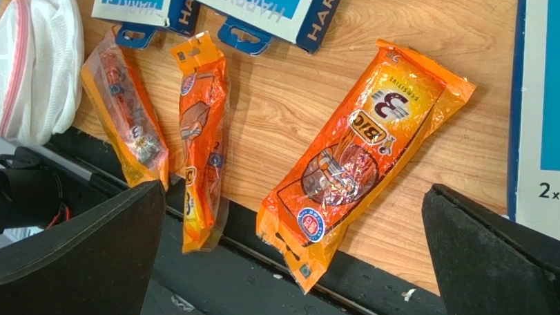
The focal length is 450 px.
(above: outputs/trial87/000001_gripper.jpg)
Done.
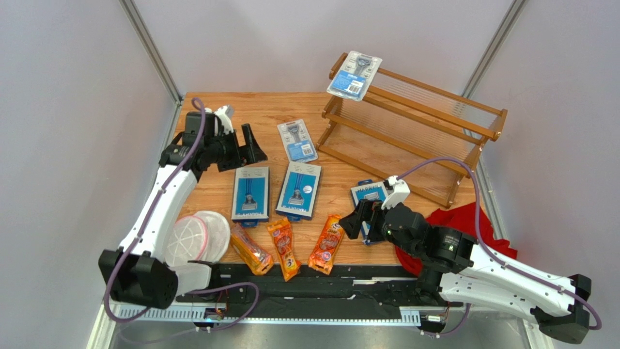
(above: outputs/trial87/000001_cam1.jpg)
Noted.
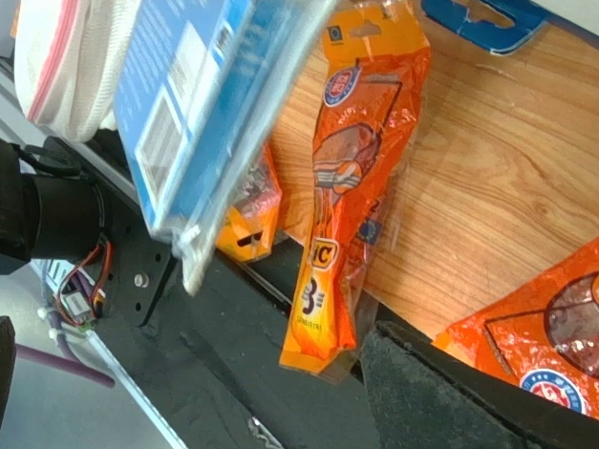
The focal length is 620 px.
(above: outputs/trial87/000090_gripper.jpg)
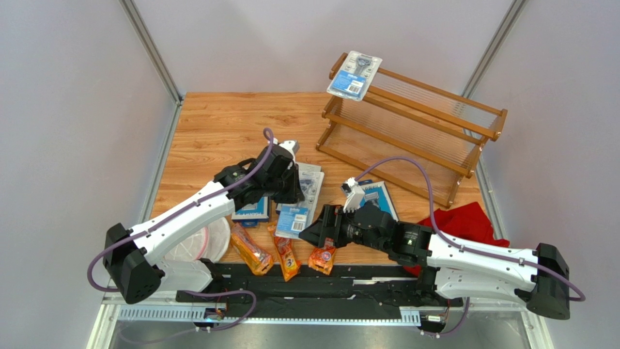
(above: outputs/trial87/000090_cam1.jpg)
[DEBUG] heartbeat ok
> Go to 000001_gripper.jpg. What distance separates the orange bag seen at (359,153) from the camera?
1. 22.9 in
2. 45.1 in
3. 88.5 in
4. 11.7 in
4. 11.7 in
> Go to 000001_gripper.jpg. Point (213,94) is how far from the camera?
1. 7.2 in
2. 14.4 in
2. 14.4 in
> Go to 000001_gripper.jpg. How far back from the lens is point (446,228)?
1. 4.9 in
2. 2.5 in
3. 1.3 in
1. 4.9 in
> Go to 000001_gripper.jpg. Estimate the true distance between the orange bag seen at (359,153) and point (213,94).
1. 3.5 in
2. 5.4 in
2. 5.4 in
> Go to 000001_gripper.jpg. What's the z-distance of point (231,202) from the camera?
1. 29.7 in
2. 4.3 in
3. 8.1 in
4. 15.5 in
4. 15.5 in
